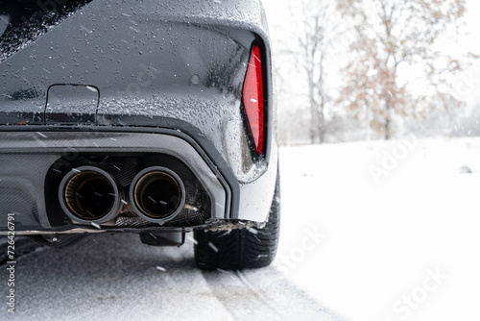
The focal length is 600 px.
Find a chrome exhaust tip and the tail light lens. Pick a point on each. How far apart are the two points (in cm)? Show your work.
Chrome exhaust tip: at (89, 195), depth ≈ 103.8 cm
Tail light lens: at (254, 97), depth ≈ 103.7 cm
Difference in the image plane ≈ 33.3 cm
Depth difference = 103.8 − 103.7 = 0.1 cm
Straight-line distance = √(difference in the image plane² + depth difference²) = √(33.3² + 0.1²) = 33.3 cm
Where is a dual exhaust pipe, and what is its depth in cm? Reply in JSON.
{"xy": [110, 195], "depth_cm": 103.3}
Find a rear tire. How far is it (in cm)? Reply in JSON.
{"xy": [241, 243], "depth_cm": 138.7}
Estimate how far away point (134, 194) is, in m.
0.98
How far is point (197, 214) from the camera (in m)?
1.04
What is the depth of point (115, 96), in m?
0.96
